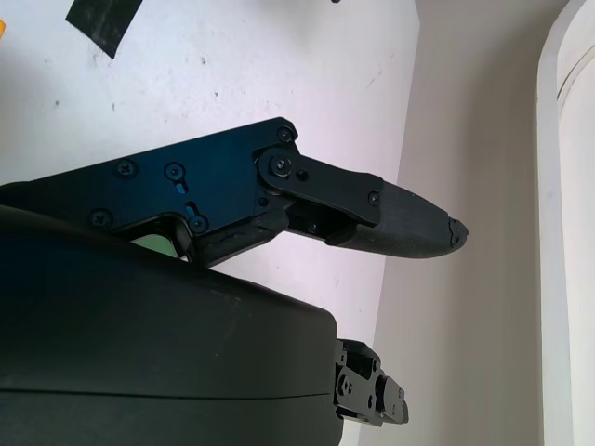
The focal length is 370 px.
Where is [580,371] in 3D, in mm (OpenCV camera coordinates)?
(528, 283, 695)

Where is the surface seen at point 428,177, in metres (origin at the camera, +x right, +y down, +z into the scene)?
(0.322, -0.121, 0.958)

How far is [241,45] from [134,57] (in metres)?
0.12

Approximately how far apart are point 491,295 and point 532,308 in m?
0.08

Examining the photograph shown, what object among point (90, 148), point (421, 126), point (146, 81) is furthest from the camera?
point (421, 126)

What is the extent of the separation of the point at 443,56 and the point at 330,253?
81.9 centimetres

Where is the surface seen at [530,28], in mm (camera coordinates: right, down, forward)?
(631, -549, 1015)

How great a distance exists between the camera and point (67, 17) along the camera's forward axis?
0.19 meters

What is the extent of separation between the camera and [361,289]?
586 mm

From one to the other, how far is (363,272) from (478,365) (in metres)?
0.40

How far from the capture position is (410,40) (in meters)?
0.86

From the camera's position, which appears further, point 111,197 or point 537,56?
point 537,56

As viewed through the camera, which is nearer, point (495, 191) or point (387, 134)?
point (387, 134)

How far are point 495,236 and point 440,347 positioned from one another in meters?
0.31

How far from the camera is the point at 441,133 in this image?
1.01 m

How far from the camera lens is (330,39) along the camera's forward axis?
0.48 meters

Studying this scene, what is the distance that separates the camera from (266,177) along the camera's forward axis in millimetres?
87

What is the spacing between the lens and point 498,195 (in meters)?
0.95

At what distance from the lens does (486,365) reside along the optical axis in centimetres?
76.8

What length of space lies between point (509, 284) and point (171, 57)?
839 mm

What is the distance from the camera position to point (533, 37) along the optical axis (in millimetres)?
1014

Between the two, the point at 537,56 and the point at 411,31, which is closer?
the point at 411,31

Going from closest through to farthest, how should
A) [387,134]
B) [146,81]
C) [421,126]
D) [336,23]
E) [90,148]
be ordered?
[90,148]
[146,81]
[336,23]
[387,134]
[421,126]
